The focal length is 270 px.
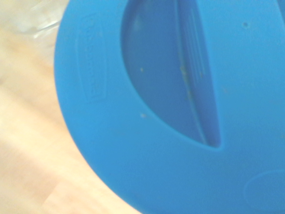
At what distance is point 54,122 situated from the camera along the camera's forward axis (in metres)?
0.390

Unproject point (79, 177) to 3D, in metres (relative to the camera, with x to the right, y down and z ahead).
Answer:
(-0.090, 0.102, 0.381)

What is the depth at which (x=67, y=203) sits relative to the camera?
1.229 feet

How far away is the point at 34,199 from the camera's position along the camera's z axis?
372 mm

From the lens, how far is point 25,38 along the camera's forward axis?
15.95 inches

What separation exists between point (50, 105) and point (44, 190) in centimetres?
11.8

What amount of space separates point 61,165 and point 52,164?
12mm

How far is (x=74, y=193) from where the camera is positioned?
0.377 metres

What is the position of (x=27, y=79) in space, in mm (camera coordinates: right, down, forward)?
(-168, -37, 396)

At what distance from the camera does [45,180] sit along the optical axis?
37.7 centimetres

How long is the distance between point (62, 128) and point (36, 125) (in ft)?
0.120

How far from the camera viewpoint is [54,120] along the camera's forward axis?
390 millimetres

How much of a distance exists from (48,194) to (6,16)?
0.268 meters

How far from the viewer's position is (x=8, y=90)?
0.391 meters

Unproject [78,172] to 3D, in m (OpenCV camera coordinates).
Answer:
(-0.091, 0.096, 0.382)

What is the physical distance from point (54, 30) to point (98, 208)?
0.267 m

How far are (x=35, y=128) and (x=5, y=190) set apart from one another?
3.60 inches

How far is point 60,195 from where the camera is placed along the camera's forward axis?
37.6 cm
